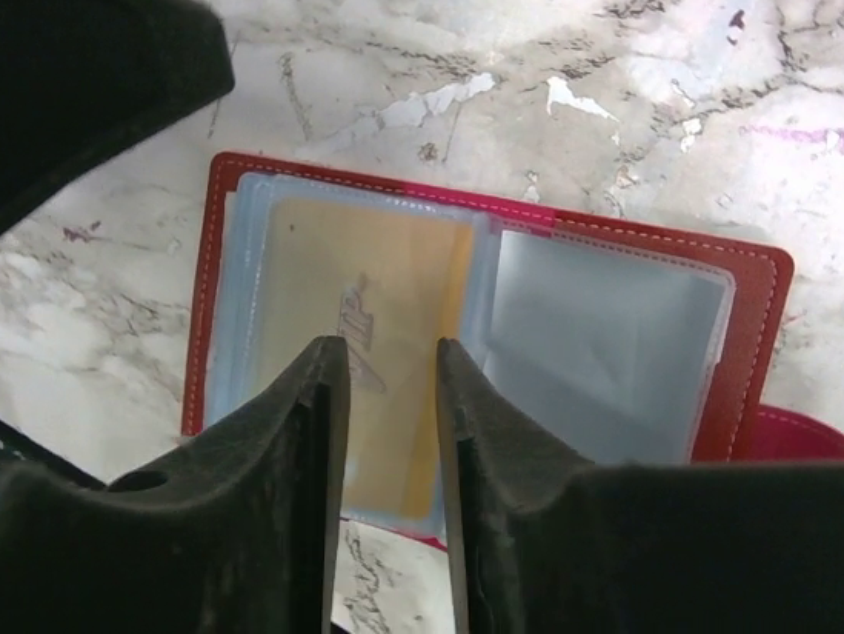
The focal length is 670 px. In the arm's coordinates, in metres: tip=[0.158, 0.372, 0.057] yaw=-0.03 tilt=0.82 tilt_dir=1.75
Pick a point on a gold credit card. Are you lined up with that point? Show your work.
Gold credit card: at (368, 265)
Going straight down, the gripper lands at: (421, 329)
Error right in the picture ≈ -0.015 m
Error up in the picture ≈ 0.018 m
Picture right, in the arm's axes = (cos(yaw), sin(yaw)) = (cos(-0.03), sin(-0.03)) = (1.000, -0.030)
Picture up, in the arm's axes = (-sin(yaw), cos(yaw)) = (0.030, 1.000)
Move = error right × picture right + error up × picture up = -0.015 × (1.000, -0.030) + 0.018 × (0.030, 1.000) = (-0.014, 0.018) m
New position = tip + move = (0.158, 0.372) + (-0.014, 0.018) = (0.144, 0.390) m
Length of the move = √((-0.014)² + 0.018²) = 0.023 m
Lined up (within 0.02 m)? 0.023 ≥ 0.02, so no
